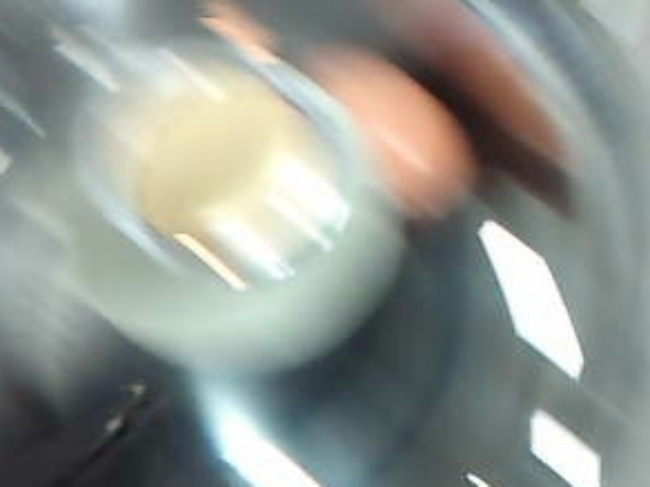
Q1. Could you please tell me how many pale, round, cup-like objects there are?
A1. There is one pale, round, cup-like object.

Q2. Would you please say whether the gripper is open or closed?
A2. Can't tell; no gripper is clearly visible.

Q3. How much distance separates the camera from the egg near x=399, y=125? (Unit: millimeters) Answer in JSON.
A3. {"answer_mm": 318}

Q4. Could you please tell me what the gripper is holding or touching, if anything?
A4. Can't tell from this blurry view.

